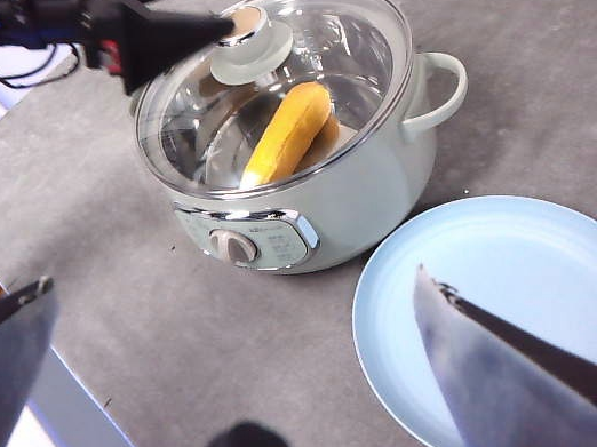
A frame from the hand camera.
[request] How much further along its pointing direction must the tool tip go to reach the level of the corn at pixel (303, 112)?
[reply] about 33.4cm
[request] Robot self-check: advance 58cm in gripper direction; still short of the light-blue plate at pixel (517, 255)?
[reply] no
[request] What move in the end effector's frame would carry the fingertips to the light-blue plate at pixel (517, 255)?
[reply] right: 21.2cm, down: 11.5cm, forward: 23.4cm
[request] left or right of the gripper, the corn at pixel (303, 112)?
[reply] right
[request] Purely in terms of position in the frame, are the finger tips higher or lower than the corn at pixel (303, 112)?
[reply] lower
